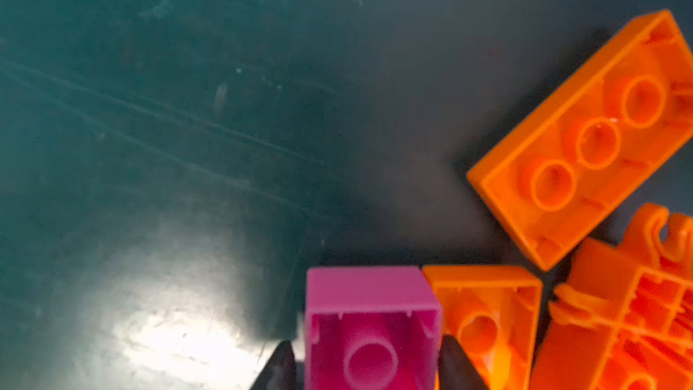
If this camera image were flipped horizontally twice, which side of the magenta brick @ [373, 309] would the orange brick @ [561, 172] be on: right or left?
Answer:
right
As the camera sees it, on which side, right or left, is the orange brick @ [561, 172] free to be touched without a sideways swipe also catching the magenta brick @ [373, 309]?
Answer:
right
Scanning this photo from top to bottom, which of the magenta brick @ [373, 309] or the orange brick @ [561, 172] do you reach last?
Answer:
the magenta brick
